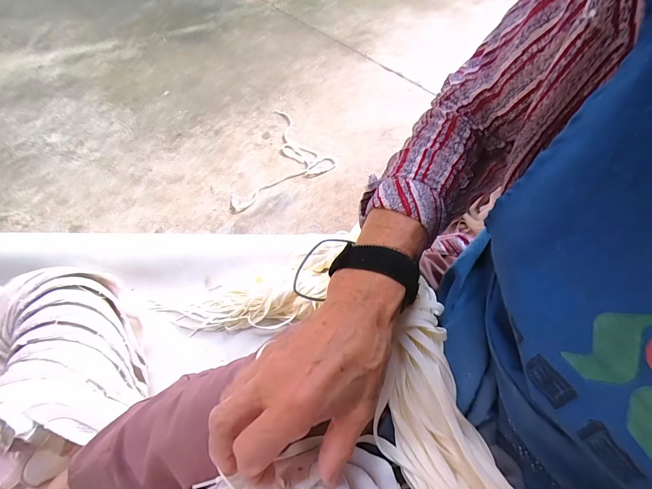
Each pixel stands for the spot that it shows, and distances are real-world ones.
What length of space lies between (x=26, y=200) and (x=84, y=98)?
1.769ft

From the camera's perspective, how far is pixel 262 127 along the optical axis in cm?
112.0

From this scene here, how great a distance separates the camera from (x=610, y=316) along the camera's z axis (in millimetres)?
185

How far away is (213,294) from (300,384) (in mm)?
551

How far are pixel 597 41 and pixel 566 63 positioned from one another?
0.052 ft

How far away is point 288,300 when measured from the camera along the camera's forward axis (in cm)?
67.0

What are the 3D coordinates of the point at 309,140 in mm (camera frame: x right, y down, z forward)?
(-53, -341, 1101)

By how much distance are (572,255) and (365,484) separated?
0.694 feet

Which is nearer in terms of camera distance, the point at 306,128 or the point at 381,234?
the point at 381,234

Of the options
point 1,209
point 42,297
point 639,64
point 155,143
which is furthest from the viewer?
point 155,143

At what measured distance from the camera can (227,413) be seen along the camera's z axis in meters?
0.20

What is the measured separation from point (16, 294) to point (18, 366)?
0.18 metres

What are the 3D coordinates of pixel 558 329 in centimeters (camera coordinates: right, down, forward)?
(14.1, 5.1, 20.5)

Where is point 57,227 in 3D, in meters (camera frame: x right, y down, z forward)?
(-0.654, -0.040, 0.821)

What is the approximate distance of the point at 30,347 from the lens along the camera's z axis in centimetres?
45.9

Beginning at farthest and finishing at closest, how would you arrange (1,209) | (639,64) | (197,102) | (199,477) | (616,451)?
(197,102) → (1,209) → (199,477) → (616,451) → (639,64)

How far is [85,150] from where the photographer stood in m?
1.02

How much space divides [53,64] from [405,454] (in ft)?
6.23

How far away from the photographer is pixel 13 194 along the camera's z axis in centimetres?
88.8

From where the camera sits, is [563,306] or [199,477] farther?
[199,477]

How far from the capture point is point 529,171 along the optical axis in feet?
0.72

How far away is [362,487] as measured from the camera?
24.5 centimetres

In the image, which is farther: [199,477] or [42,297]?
[42,297]
